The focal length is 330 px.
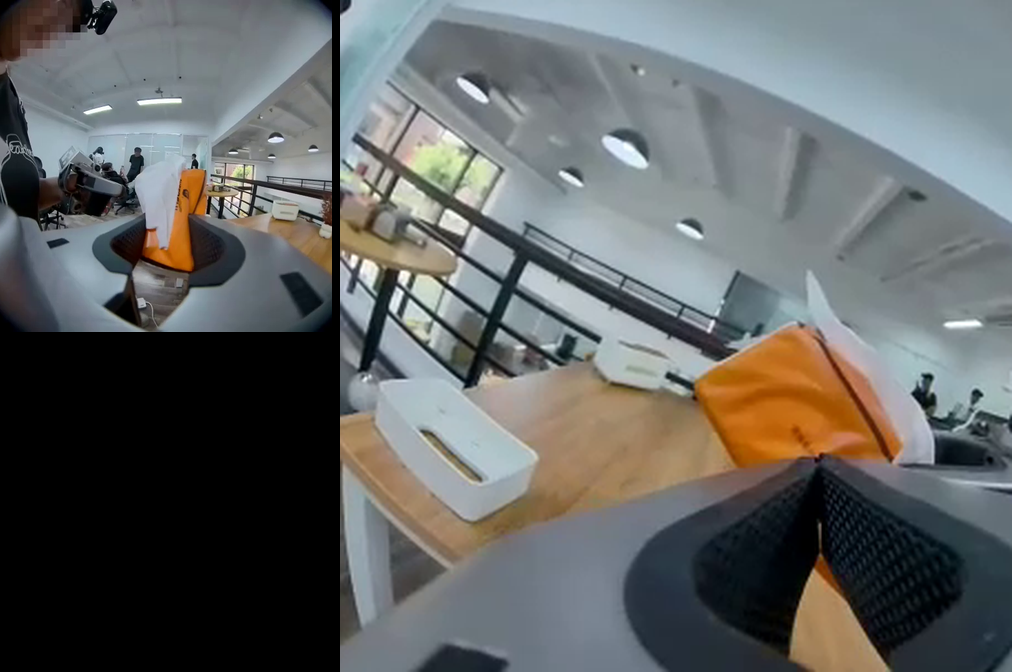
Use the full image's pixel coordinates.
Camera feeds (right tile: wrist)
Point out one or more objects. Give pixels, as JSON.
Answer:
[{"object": "pack", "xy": [784, 402]}]

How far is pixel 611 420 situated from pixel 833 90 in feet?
6.149

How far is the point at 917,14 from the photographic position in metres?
1.207

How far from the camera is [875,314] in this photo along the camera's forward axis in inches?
243.59

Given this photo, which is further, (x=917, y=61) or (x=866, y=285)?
(x=866, y=285)

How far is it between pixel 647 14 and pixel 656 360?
2.087 metres

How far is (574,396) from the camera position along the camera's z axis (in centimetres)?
96.2

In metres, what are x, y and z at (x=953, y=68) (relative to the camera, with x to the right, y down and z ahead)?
(1.577, -1.704, 1.186)

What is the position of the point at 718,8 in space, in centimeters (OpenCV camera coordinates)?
(7.4, -199.8, 154.0)

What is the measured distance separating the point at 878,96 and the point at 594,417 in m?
2.015

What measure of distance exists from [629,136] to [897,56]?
280.4 cm

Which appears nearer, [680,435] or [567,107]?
[680,435]

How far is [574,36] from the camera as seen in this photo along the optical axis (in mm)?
1811

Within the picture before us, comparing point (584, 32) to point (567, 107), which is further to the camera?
point (567, 107)

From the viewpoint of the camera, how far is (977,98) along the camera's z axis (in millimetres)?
1158

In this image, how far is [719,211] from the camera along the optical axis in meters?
7.071

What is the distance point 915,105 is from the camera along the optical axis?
1271mm

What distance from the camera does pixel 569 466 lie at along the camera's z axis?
64.3 centimetres
